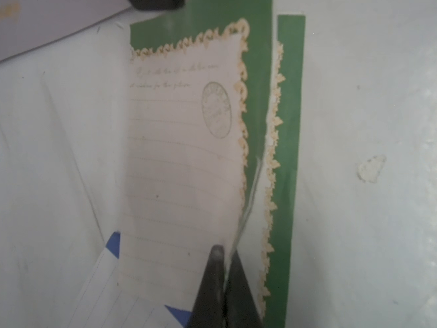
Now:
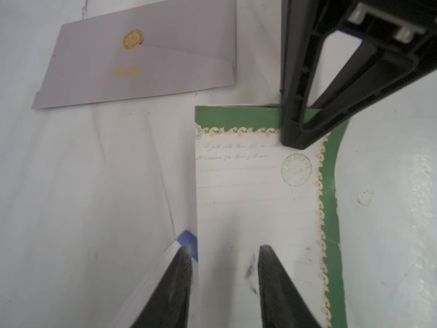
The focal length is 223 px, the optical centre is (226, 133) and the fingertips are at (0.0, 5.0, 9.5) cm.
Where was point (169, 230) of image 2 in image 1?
[96, 235]
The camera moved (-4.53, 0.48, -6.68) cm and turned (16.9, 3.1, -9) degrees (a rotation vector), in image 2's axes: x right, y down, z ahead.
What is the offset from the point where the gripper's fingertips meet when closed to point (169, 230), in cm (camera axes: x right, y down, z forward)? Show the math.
Same point in image 1: (96, 235)
Lens distortion: small
Without the rotation = (96, 235) rotated by (-16.9, -3.1, 9) degrees = (27, 306)
Disparity in x = 27 - 169 = -142 px
Pixels from centre = 27 - 226 = -199 px
Depth = (focal length × move right - pixels from centre × move ahead) / disparity = (223 × (-4.53) - (-199) × (-6.68)) / (-142) = (-1010.19 - 1329.32) / (-142) = -2339.51 / (-142) = 16.5 cm
Right of the camera ≈ -4.2 cm
Down from the camera ≈ 6.8 cm
From the fingertips = (right, down, depth) - fingertips = (-4.2, 6.8, 16.5) - (0.0, 5.0, 9.5) = (-4.2, 1.8, 7.0) cm
Between the fingers? no
